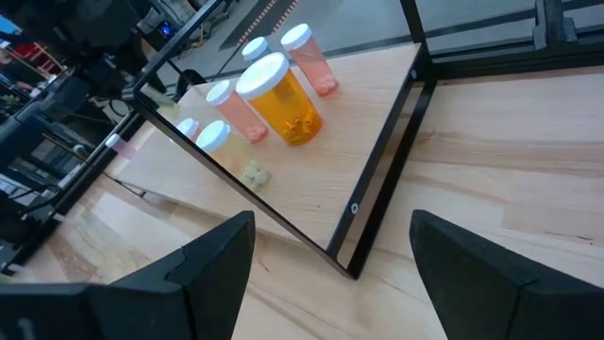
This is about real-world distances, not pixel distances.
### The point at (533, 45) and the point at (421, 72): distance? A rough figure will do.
80 mm

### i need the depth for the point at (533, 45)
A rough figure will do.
227 mm

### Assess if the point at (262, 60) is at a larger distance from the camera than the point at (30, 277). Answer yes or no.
No

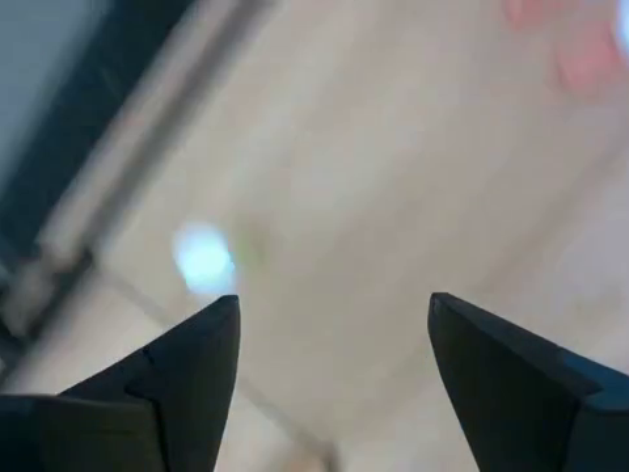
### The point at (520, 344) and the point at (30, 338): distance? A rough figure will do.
344 mm

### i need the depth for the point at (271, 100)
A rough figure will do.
238 mm

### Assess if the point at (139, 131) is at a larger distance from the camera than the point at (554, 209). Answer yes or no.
Yes

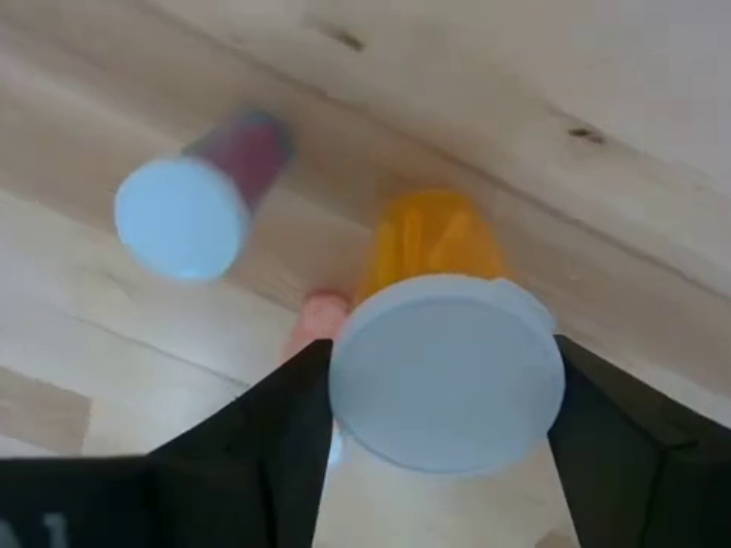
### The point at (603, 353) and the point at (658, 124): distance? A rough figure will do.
89 mm

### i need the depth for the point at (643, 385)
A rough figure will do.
79 mm

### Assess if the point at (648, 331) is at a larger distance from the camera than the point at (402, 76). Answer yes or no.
Yes

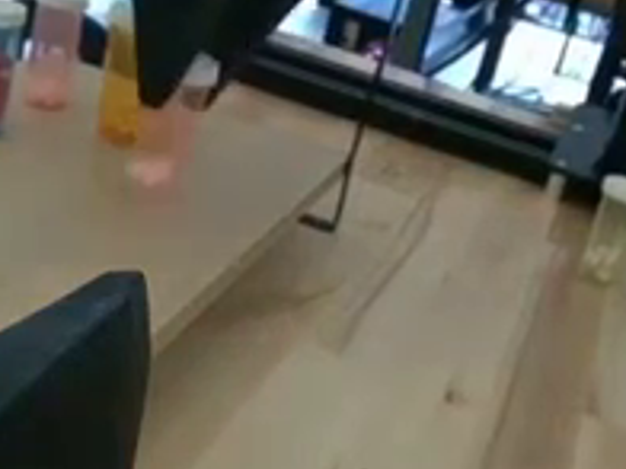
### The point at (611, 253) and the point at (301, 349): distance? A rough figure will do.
238 mm

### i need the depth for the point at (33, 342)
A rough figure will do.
88 mm

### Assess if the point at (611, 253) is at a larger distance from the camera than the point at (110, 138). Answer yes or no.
Yes

